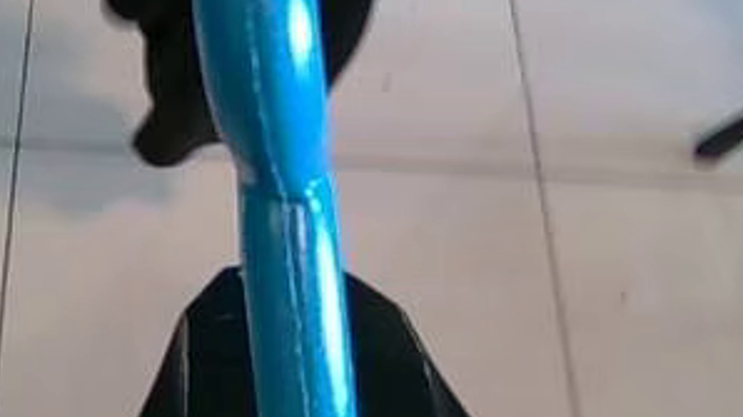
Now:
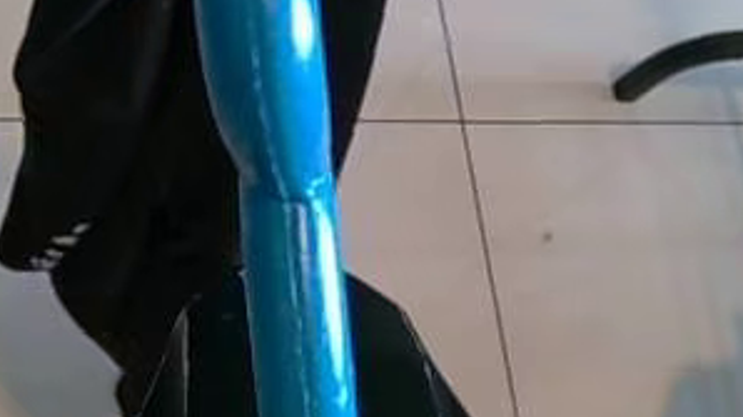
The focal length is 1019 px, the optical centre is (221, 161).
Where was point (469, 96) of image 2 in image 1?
[548, 151]
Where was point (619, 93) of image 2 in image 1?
[701, 153]
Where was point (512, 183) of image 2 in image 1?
[588, 239]
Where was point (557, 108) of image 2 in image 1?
[636, 168]
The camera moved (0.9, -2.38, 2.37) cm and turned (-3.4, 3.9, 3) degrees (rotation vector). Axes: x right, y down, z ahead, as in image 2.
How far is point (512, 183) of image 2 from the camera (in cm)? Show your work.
Same point in image 1: (588, 239)
Lens distortion: small
Corrected for the turn = (588, 239) rotated by (3.4, -3.9, -3) degrees = (513, 160)
Disparity in y = 160 − 183 = -23 px
Pixels from centre = 160 − 161 = -1 px
Depth = (focal length × move down − pixels from centre × move ahead) ÷ disparity = (1019 × (-2.38) − (-1) × 2.37) ÷ (-23) = (-2425.22 − (-2.37)) ÷ (-23) = -2422.85 ÷ (-23) = 105.3 cm
